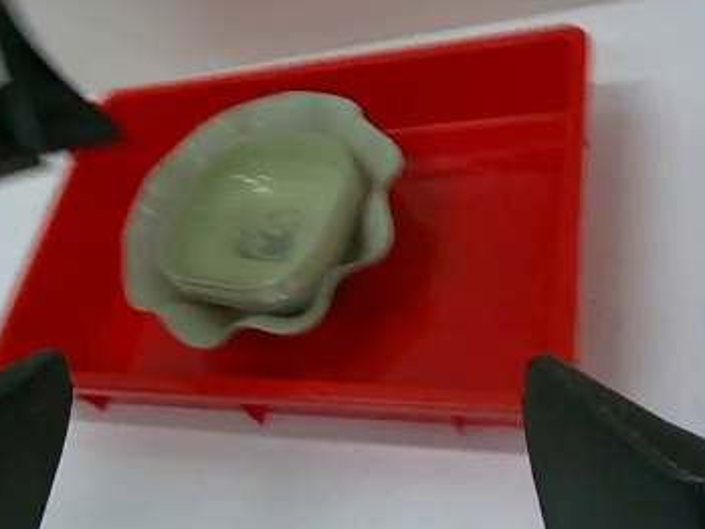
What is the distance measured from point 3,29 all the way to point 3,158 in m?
0.071

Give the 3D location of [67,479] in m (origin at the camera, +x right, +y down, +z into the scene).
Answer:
(-0.221, 0.167, 0.603)

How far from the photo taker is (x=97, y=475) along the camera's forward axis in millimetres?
597

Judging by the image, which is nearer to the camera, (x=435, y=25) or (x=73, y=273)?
(x=73, y=273)

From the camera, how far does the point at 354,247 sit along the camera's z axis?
22.17 inches

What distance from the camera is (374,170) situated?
583 millimetres

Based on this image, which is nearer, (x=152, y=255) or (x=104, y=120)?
(x=104, y=120)

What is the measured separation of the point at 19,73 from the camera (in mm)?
435

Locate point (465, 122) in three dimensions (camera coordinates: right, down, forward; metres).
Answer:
(0.090, -0.115, 0.644)

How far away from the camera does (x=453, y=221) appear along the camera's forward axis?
1.975 ft

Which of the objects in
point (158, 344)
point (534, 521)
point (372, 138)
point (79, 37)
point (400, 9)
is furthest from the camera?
point (79, 37)

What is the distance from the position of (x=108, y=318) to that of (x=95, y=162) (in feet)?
0.458

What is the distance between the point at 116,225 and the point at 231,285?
188mm

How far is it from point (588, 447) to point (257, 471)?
0.467 meters

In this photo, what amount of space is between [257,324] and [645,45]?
1.232 ft

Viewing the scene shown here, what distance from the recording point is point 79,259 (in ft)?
2.196

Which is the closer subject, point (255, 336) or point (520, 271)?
point (520, 271)

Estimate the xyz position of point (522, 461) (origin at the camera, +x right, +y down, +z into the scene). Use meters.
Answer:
(0.104, 0.122, 0.493)

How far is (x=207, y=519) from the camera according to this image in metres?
0.546

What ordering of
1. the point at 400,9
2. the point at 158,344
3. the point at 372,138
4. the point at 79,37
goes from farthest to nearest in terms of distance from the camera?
1. the point at 79,37
2. the point at 400,9
3. the point at 158,344
4. the point at 372,138

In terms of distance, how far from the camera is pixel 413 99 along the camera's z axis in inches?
25.12

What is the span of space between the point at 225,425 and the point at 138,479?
3.06 inches

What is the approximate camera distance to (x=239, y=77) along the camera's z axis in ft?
2.175
